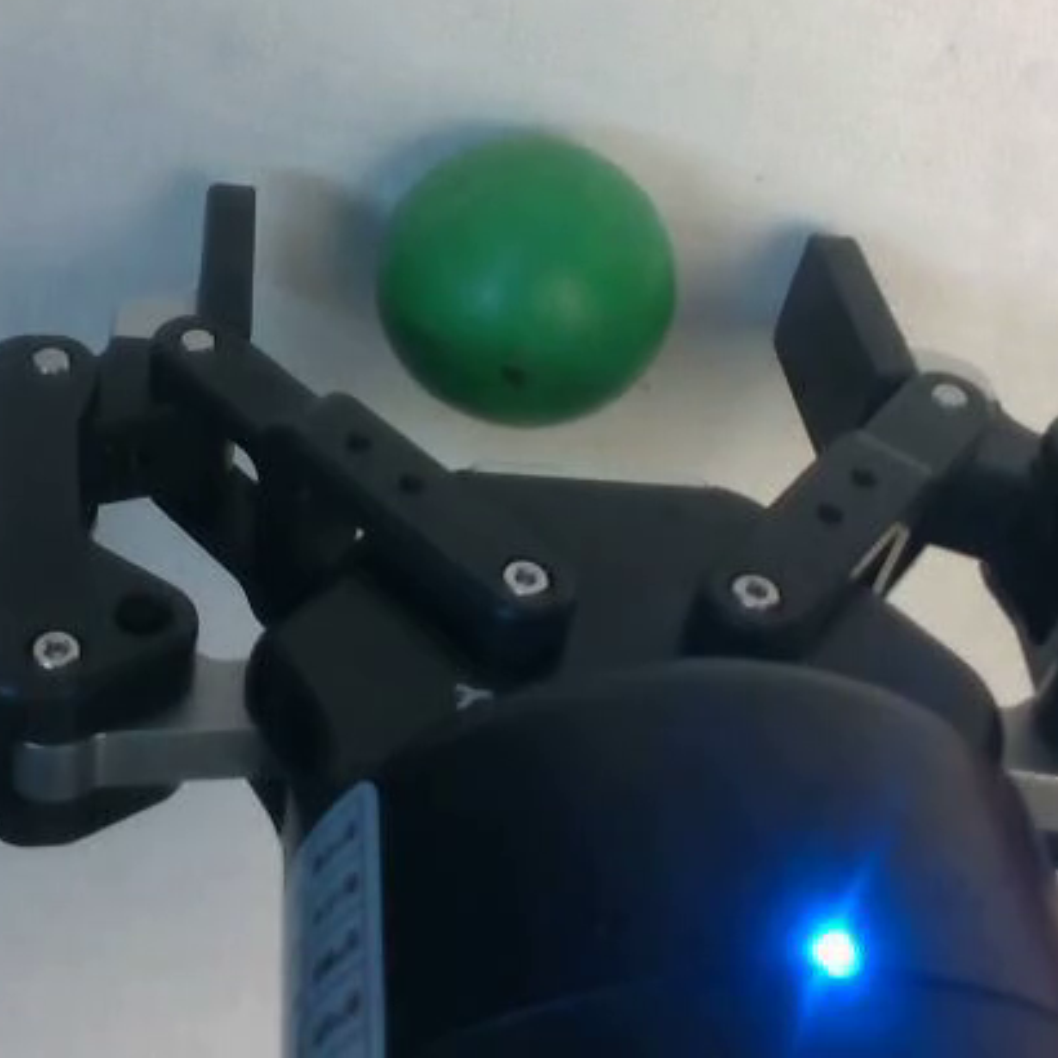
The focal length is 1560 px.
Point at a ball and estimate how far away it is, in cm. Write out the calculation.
Pixel: (525, 277)
Edge pixels: (424, 177), (630, 384)
Size in pixels = sqrt((630 - 424)**2 + (384 - 177)**2) = 292 px
True size ~ 4.2 cm
Distance = focal length * true size / size in pixels = 1560 * 4.2 / 292 = 22.4 cm
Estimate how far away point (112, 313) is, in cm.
26.8
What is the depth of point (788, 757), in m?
0.112
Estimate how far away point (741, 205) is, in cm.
24.7
